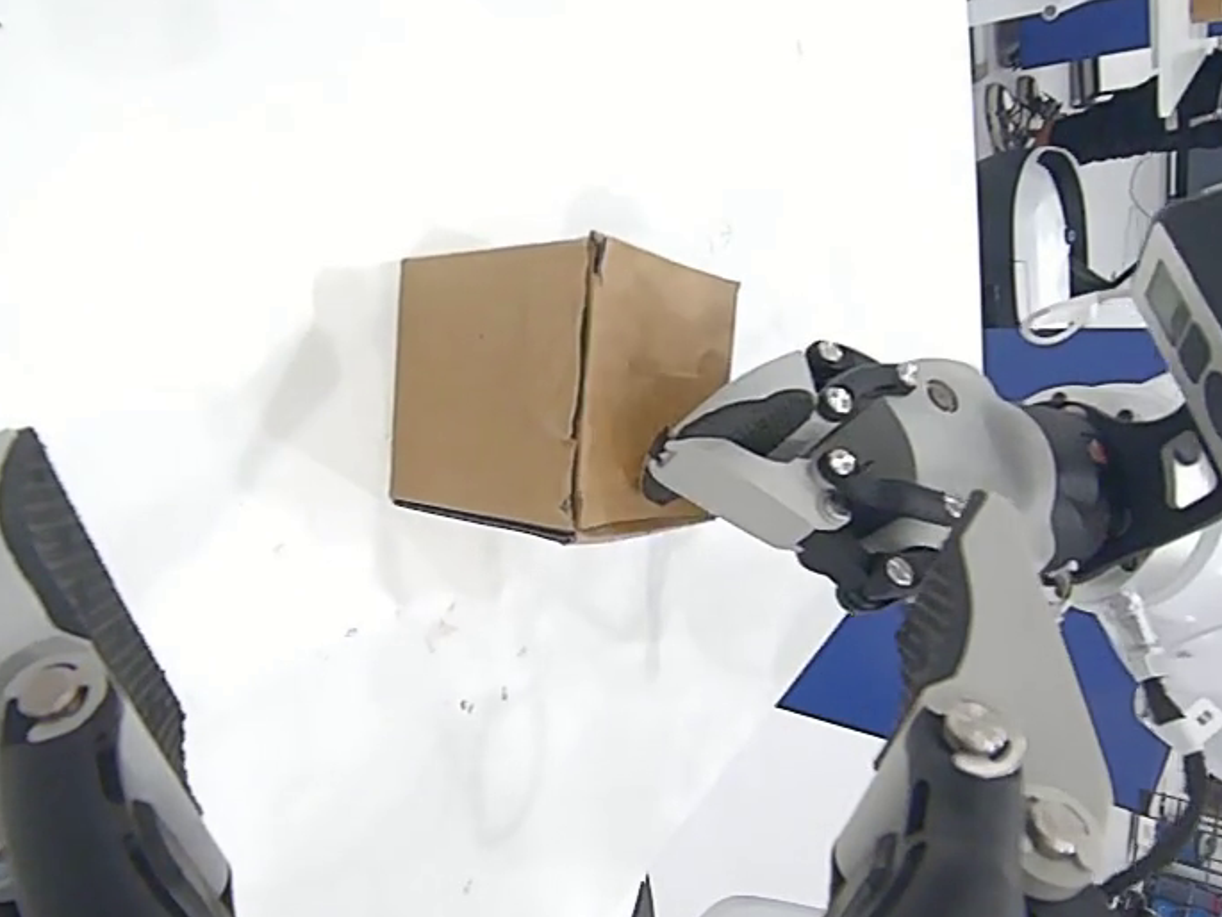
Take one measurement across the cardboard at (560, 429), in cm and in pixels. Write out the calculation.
True size ≈ 8.2 cm
Opposite edges: (554, 535), (571, 241)
Size in pixels = √((571 − 554)² + (535 − 241)²) = 294 px
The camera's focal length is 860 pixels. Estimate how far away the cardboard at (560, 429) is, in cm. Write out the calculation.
Distance from the camera = focal length × true size ÷ size in pixels = 860 × 8.2 ÷ 294 = 24.0 cm
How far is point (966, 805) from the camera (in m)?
0.076
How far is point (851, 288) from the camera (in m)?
0.543
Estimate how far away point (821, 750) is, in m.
2.238
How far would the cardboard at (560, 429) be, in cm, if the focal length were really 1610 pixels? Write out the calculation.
Distance from the camera = focal length × true size ÷ size in pixels = 1610 × 8.2 ÷ 294 = 44.9 cm
